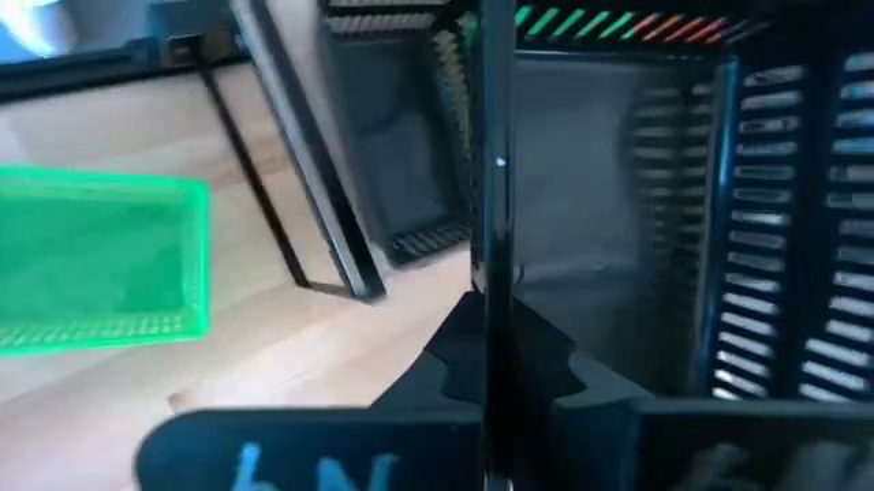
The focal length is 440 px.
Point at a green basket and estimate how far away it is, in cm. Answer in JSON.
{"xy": [104, 243], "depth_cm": 32.0}
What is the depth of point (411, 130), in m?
0.301
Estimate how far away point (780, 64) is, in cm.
18.2
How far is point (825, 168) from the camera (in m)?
0.172
